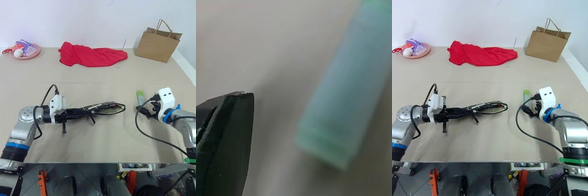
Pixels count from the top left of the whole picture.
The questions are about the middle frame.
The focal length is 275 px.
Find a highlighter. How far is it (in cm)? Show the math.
Location: (366, 62)
Endpoints: (340, 45), (391, 66)
Size in pixels = sqrt((391 - 340)^2 + (66 - 45)^2) = 55 px
Physical size: about 2.3 cm
Depth = focal length * physical size / size in pixels = 275 * 2.3 / 55 = 11.5 cm
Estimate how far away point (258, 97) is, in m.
0.116
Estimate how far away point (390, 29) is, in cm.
11.4
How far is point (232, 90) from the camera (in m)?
0.119
